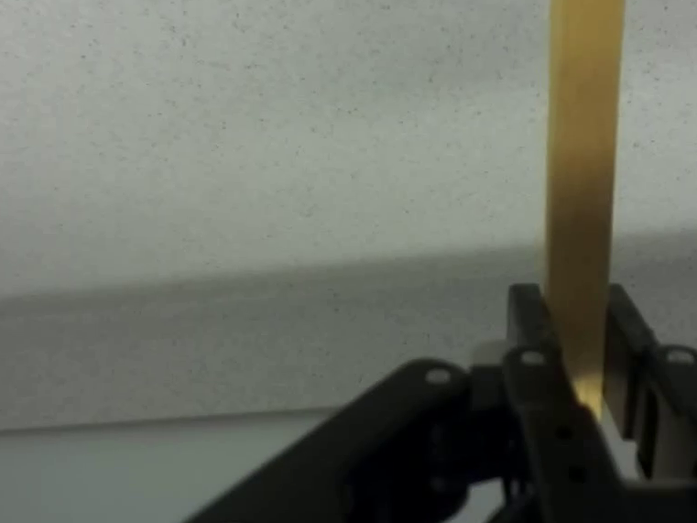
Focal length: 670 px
<question>Tell me how far into the scene the handle at (586, 113) sits, measured from the camera. Use cm. Number only.</question>
<answer>13.0</answer>
<question>i need the depth for point (135, 312)
Use cm. Number only.</question>
<answer>61.0</answer>
<question>How far does point (220, 345) lie from the point of view of this shot, in cm? Number only.</question>
<answer>57.1</answer>
<question>Give me the depth of point (44, 294). Use cm. Number only.</question>
<answer>61.1</answer>
<question>Check if point (25, 499) is closer to camera than point (692, 51).</question>
<answer>no</answer>
<question>distance from camera to point (473, 235), in cm? Number only.</question>
<answer>47.9</answer>
